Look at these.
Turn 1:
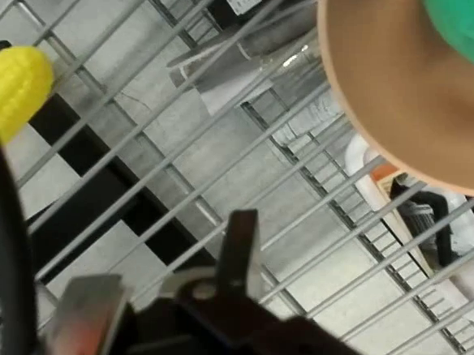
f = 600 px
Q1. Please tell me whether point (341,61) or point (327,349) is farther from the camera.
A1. point (341,61)

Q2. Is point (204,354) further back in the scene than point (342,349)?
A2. yes

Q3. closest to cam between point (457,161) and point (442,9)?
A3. point (442,9)

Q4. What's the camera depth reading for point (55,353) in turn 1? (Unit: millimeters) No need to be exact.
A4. roughly 105 mm

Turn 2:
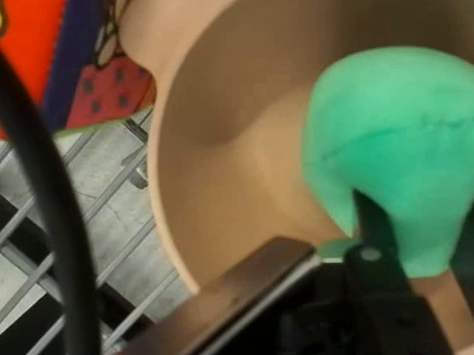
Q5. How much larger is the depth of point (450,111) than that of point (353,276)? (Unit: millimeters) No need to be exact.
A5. roughly 23 mm

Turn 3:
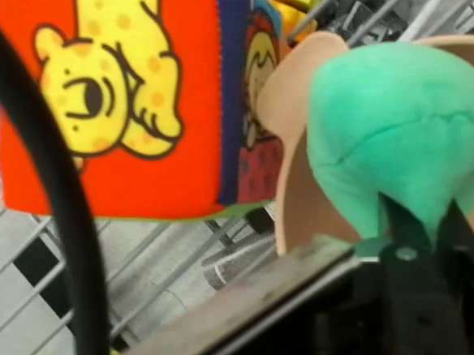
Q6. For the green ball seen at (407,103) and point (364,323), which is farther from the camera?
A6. the green ball seen at (407,103)

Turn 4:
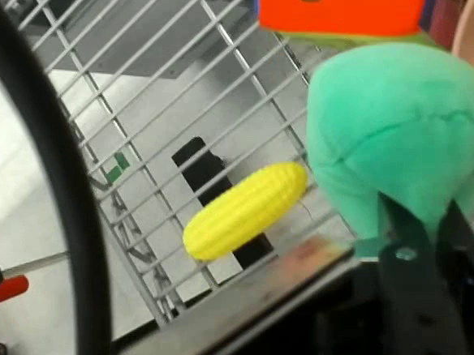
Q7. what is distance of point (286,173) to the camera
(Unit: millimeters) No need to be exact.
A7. roughly 338 mm

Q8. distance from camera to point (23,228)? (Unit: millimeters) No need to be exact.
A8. roughly 1604 mm

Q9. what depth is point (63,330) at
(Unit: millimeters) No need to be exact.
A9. roughly 1545 mm

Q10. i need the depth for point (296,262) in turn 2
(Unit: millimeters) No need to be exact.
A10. roughly 117 mm

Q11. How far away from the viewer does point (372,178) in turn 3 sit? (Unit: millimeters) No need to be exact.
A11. roughly 151 mm

